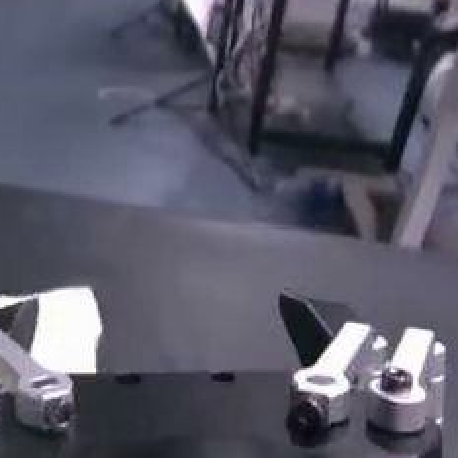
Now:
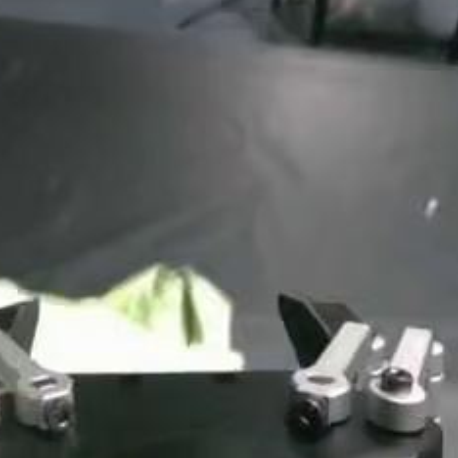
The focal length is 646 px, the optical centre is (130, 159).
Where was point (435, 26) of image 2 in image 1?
[371, 131]
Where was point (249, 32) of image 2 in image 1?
[185, 131]
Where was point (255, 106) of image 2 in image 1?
[196, 333]
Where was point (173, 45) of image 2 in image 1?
[83, 221]
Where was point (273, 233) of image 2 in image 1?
out of view
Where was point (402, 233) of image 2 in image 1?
out of view
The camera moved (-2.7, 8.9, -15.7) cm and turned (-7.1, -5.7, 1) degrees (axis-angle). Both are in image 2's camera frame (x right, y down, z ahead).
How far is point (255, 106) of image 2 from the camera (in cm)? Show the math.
In image 1: (196, 333)
Lens distortion: small
Without the rotation = (196, 333) rotated by (7.1, 5.7, -1) degrees = (262, 250)
Parallax in y = 250 - 106 = 144 px
Pixels from centre = 250 - 159 = 91 px
Depth = (focal length * move down - pixels from centre * move ahead) / parallax = (646 * 8.9 - 91 * (-15.7)) / 144 = (5749.4 - (-1428.7)) / 144 = 7178.1 / 144 = 49.8 cm
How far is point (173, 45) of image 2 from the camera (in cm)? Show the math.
In image 1: (83, 221)
Lens distortion: small
Without the rotation = (83, 221) rotated by (7.1, 5.7, -1) degrees = (148, 141)
Parallax in y = 141 - 45 = 96 px
Pixels from centre = 141 - 159 = -18 px
Depth = (focal length * move down - pixels from centre * move ahead) / parallax = (646 * 8.9 - (-18) * (-15.7)) / 96 = (5749.4 - 282.6) / 96 = 5466.8 / 96 = 56.9 cm
